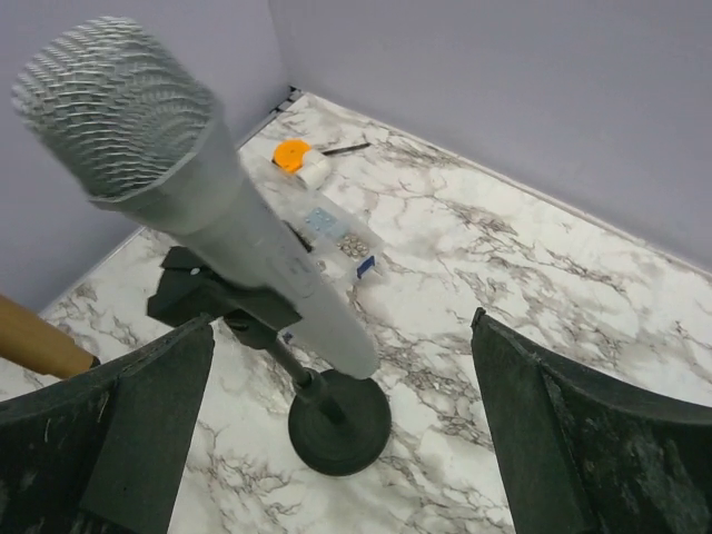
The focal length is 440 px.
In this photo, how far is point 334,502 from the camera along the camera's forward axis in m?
0.432

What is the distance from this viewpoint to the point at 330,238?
1.917 ft

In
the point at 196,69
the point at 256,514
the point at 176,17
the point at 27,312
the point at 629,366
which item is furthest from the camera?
the point at 196,69

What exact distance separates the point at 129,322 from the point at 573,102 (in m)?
0.601

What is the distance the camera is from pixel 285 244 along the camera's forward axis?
180 mm

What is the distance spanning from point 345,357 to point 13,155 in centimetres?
48.8

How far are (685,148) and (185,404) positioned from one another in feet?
1.765

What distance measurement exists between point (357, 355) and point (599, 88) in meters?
0.407

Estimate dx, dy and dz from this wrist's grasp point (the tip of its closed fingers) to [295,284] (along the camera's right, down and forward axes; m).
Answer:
(-0.022, -0.013, 0.044)

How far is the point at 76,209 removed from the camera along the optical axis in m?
0.585

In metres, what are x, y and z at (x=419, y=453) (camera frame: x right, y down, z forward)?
(0.063, 0.190, 0.449)

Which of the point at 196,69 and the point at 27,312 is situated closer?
the point at 27,312

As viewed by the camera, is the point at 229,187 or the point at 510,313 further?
the point at 510,313

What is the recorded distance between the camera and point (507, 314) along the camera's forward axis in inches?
20.52

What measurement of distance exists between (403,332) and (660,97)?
36.2 centimetres

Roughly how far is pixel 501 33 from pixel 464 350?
1.189ft

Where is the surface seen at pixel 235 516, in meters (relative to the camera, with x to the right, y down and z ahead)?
(-0.123, 0.247, 0.432)

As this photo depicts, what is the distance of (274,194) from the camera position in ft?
2.112

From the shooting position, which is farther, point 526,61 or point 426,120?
point 426,120

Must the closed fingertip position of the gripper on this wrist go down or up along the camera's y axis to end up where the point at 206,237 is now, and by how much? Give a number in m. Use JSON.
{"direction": "up", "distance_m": 0.031}

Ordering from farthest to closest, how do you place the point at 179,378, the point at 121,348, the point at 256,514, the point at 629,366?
the point at 121,348, the point at 629,366, the point at 256,514, the point at 179,378

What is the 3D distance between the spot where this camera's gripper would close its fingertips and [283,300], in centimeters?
5.2

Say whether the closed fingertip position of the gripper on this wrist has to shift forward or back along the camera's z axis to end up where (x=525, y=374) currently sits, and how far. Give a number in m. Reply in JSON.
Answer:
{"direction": "back", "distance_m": 0.047}

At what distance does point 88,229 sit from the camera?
61.3 centimetres

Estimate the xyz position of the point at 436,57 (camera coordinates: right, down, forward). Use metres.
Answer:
(0.101, -0.276, 0.566)

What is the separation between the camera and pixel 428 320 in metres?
0.525

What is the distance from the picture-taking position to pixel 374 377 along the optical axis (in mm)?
493
